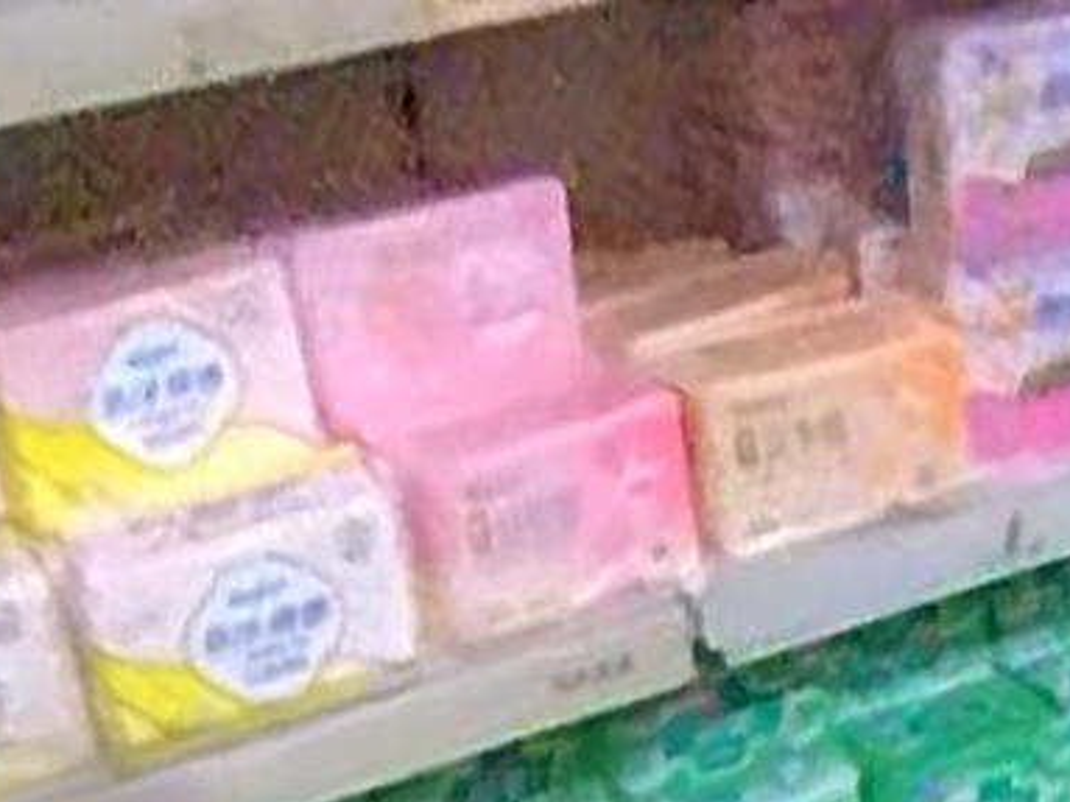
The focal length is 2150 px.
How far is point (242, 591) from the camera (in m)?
0.968
